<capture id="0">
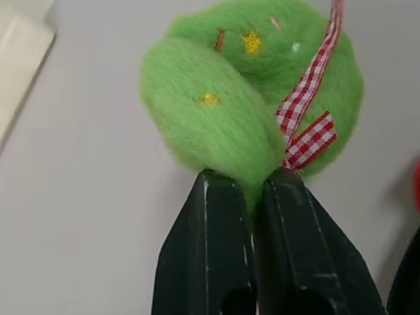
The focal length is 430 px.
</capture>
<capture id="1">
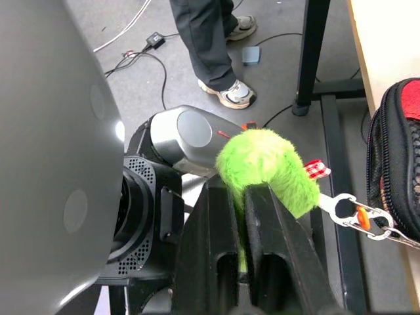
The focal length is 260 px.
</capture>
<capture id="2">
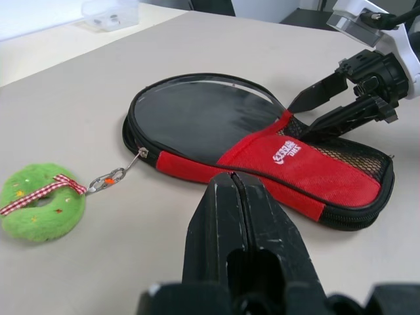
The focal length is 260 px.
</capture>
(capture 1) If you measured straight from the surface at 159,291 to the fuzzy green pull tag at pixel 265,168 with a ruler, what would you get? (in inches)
9 inches
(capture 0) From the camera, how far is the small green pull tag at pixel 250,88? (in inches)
4 inches
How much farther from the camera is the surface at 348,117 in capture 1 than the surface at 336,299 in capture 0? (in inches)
32 inches
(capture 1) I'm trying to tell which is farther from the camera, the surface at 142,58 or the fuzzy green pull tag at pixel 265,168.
the surface at 142,58
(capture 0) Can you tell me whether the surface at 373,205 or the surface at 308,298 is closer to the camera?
the surface at 308,298
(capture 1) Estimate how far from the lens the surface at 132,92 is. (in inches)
47 inches
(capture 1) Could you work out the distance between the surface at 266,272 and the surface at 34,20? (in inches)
5 inches
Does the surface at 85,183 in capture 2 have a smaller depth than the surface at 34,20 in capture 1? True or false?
false
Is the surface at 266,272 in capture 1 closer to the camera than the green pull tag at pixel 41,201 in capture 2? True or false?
true
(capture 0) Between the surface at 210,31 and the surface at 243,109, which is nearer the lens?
the surface at 243,109
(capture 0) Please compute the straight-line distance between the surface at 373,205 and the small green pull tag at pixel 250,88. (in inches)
3 inches
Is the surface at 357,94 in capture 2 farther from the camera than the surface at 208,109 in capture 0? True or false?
true
